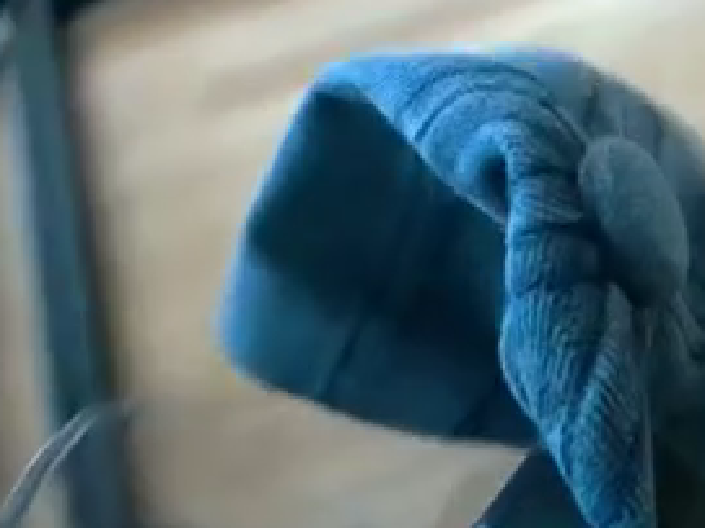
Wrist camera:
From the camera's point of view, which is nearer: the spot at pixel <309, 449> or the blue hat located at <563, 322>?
The blue hat located at <563, 322> is closer to the camera.
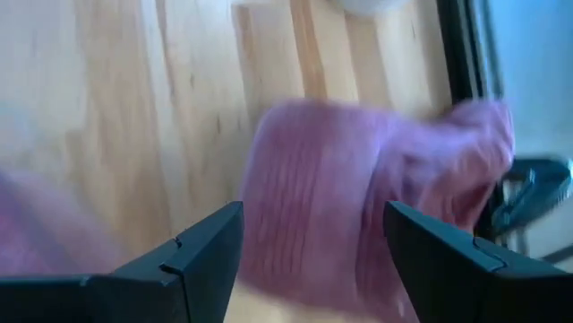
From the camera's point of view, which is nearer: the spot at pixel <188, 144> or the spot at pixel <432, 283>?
The spot at pixel <432, 283> is closer to the camera.
